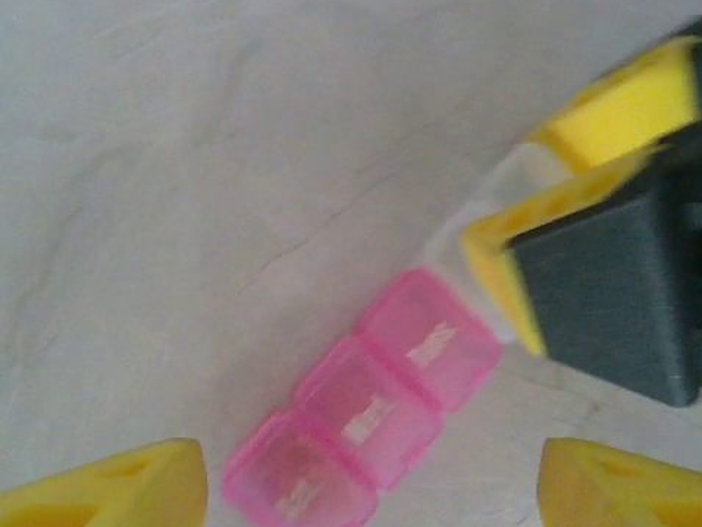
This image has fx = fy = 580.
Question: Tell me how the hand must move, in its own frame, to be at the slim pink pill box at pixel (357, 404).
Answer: 0.3 cm left / 3.8 cm down / 6.0 cm forward.

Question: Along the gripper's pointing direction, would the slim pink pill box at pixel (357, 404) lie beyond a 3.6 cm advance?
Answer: Yes.

